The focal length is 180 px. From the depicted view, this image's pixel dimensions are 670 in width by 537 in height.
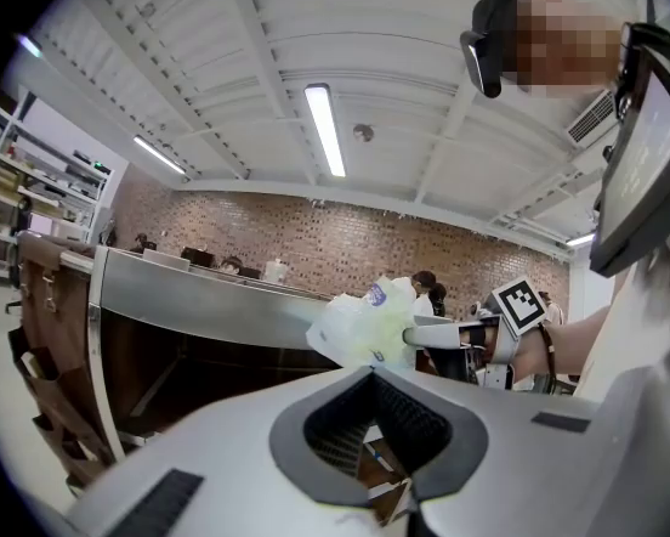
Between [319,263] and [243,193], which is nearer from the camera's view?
[319,263]

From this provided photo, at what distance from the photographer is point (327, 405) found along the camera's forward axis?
0.221 feet

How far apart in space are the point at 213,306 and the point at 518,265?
3.459 m

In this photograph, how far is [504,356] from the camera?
0.478 feet

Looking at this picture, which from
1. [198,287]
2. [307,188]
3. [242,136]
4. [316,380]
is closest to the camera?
[316,380]

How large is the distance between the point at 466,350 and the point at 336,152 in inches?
73.24

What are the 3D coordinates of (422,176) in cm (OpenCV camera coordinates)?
(98.2, -107.2, 184.9)

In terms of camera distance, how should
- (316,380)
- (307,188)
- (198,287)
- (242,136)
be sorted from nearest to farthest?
(316,380) → (198,287) → (242,136) → (307,188)

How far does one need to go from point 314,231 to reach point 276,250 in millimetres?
548

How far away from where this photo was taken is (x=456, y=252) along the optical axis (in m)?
2.133

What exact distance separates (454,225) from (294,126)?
2302 mm

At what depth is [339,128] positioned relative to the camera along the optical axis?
5.261 ft

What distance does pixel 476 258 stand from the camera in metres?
2.095

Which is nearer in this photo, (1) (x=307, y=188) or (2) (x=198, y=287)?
(2) (x=198, y=287)

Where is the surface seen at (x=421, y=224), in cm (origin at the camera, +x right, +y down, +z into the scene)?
(113.7, -60.3, 224.1)

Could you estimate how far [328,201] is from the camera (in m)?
2.394

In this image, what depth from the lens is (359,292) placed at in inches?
83.67

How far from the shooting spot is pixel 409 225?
224.9 centimetres

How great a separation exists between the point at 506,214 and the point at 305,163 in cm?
271.7

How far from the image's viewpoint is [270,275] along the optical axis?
1.974 meters

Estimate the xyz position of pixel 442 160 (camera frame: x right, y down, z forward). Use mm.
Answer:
(1100, -1163, 1600)

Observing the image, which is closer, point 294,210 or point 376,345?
point 376,345

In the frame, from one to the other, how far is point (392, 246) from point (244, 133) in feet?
7.370
